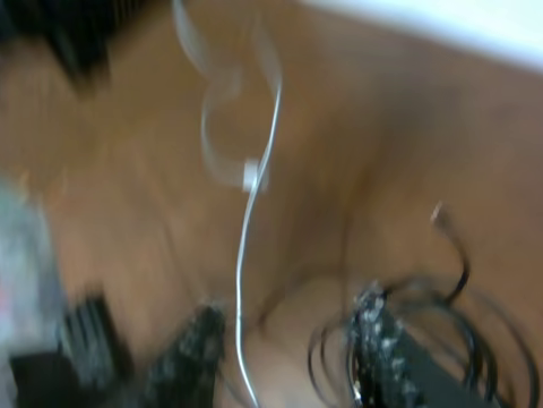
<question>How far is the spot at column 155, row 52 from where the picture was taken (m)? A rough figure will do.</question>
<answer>0.80m.</answer>
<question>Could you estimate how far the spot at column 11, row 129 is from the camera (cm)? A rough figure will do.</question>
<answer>75cm.</answer>
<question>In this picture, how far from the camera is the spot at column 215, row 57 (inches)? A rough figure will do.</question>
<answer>35in.</answer>
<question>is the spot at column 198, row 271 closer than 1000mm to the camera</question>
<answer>Yes.</answer>
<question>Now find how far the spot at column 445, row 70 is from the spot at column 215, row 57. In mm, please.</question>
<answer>532mm.</answer>
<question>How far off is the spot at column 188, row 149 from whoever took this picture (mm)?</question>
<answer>747mm.</answer>
